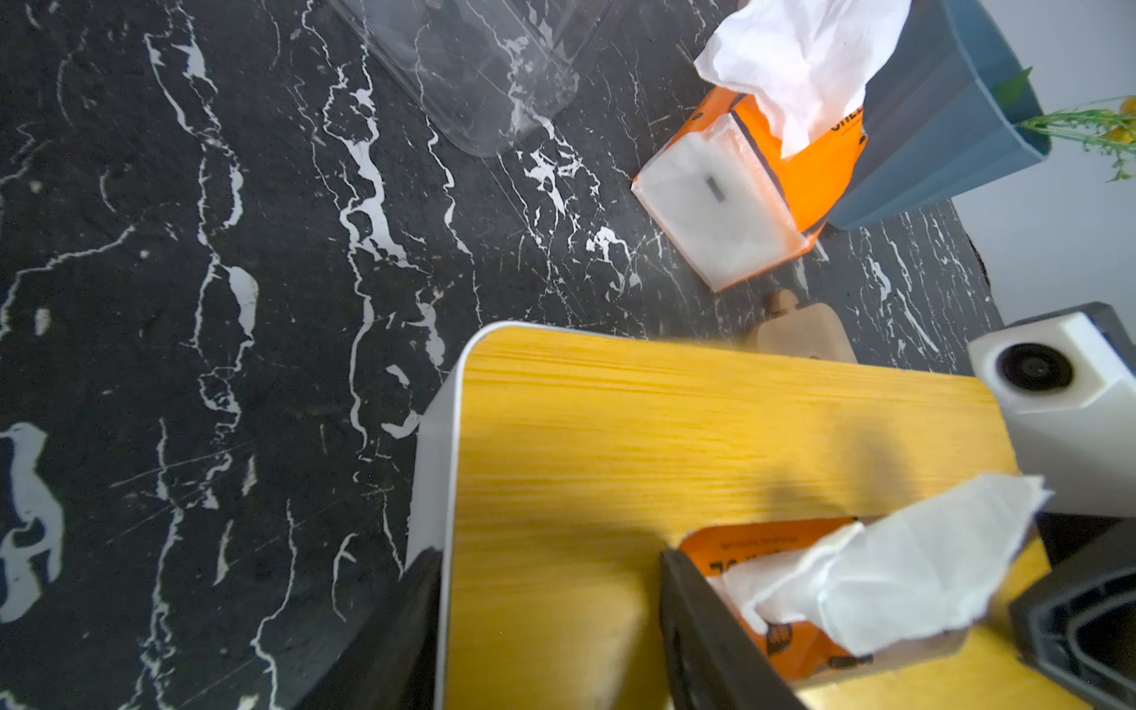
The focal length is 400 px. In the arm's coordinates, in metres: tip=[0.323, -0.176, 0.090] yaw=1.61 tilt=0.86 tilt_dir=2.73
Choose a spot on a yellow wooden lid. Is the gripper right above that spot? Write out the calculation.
Yellow wooden lid: pixel (677, 431)
Going straight down, the gripper lands at: (556, 571)
Gap right in the image ≈ 0.028 m
Gap up in the image ≈ 0.031 m
Image right, in the arm's axes = (cos(yaw), sin(yaw)) = (cos(1.61), sin(1.61)) = (-0.039, 0.999)
Image up, in the arm's axes = (-sin(yaw), cos(yaw)) = (-0.999, -0.039)
Move = gap right × image right + gap up × image up = 0.028 × (-0.039, 0.999) + 0.031 × (-0.999, -0.039) = (-0.032, 0.027) m
Target = tip + move = (0.323, -0.176) + (-0.032, 0.027) = (0.291, -0.149) m
Distance to move = √((-0.032)² + 0.027²) = 0.042 m
Lined up (within 0.02 m)? 0.042 ≥ 0.02, so no
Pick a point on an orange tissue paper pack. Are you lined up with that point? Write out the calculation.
Orange tissue paper pack: pixel (706, 548)
Going straight down, the gripper lands at: (556, 571)
Gap right in the image ≈ 0.033 m
Gap up in the image ≈ 0.005 m
Image right, in the arm's axes = (cos(yaw), sin(yaw)) = (cos(1.61), sin(1.61)) = (-0.039, 0.999)
Image up, in the arm's axes = (-sin(yaw), cos(yaw)) = (-0.999, -0.039)
Move = gap right × image right + gap up × image up = 0.033 × (-0.039, 0.999) + 0.005 × (-0.999, -0.039) = (-0.006, 0.033) m
Target = tip + move = (0.323, -0.176) + (-0.006, 0.033) = (0.317, -0.143) m
Distance to move = √((-0.006)² + 0.033²) = 0.034 m
Lined up (within 0.02 m)? 0.034 ≥ 0.02, so no
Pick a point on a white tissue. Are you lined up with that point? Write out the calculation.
White tissue: pixel (910, 572)
Going straight down, the gripper lands at: (556, 571)
Gap right in the image ≈ 0.069 m
Gap up in the image ≈ 0.001 m
Image right, in the arm's axes = (cos(yaw), sin(yaw)) = (cos(1.61), sin(1.61)) = (-0.039, 0.999)
Image up, in the arm's axes = (-sin(yaw), cos(yaw)) = (-0.999, -0.039)
Move = gap right × image right + gap up × image up = 0.069 × (-0.039, 0.999) + 0.001 × (-0.999, -0.039) = (-0.004, 0.069) m
Target = tip + move = (0.323, -0.176) + (-0.004, 0.069) = (0.319, -0.107) m
Distance to move = √((-0.004)² + 0.069²) = 0.069 m
Lined up (within 0.02 m)? 0.069 ≥ 0.02, so no
